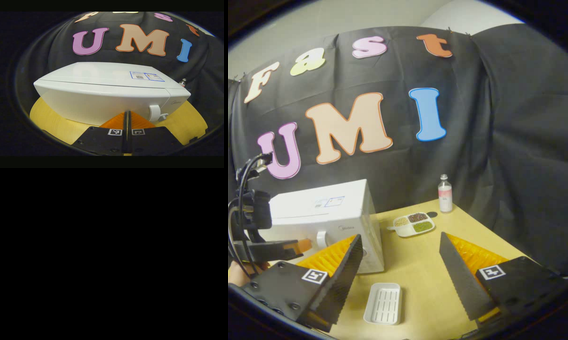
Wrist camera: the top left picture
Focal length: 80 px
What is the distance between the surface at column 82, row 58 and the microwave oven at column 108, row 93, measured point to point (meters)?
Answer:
0.534 m
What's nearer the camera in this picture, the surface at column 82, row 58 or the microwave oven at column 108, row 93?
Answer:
the microwave oven at column 108, row 93
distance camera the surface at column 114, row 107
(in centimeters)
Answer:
13.1 cm
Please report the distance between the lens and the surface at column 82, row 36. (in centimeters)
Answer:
44.0 cm
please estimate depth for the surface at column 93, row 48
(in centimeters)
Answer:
47.1 cm
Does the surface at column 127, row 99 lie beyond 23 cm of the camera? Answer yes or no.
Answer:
no
